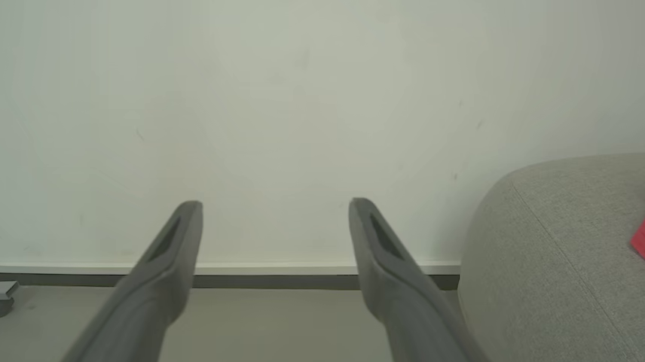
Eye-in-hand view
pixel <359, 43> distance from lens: 21.8 in
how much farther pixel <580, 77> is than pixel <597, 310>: 10.0 in
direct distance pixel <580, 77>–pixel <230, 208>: 23.3 in
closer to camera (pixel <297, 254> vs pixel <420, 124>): pixel <420, 124>
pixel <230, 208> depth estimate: 27.2 in
